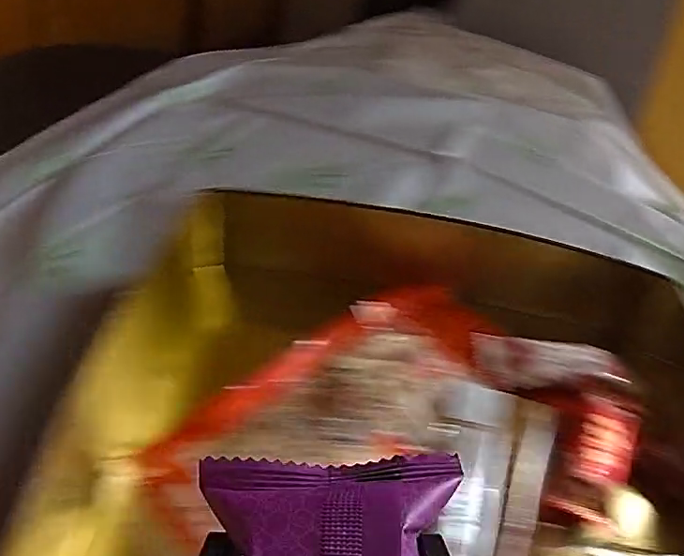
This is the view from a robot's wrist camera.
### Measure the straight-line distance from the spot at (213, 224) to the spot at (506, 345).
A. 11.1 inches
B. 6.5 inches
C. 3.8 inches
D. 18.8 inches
B

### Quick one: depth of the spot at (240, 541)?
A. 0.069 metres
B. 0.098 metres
B

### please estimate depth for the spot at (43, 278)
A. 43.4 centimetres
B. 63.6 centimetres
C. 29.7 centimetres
C

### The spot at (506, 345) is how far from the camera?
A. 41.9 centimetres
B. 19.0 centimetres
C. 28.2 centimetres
C

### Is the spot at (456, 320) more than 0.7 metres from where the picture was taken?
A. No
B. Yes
A

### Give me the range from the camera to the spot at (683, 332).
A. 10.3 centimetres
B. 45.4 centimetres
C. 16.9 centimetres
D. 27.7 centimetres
D

